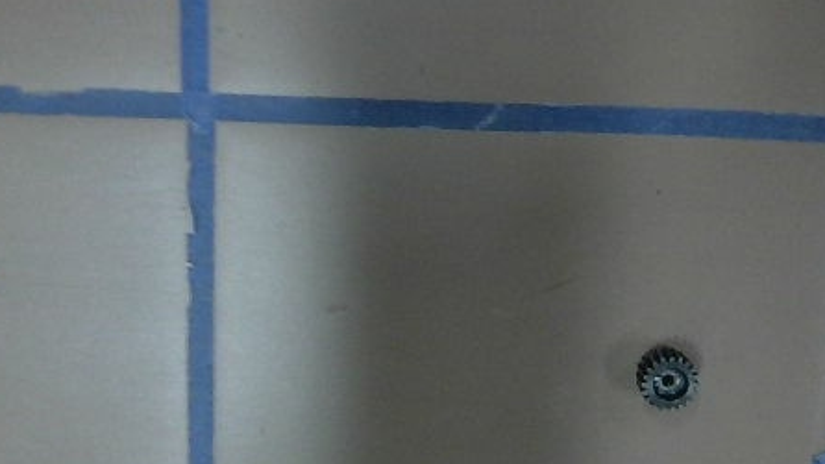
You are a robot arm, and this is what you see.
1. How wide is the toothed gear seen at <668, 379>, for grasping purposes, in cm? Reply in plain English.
A gripper closing on the toothed gear seen at <668, 379> needs an opening of about 2.4 centimeters.
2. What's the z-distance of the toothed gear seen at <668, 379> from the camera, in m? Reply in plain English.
The distance between the lens and the toothed gear seen at <668, 379> is 0.320 meters.
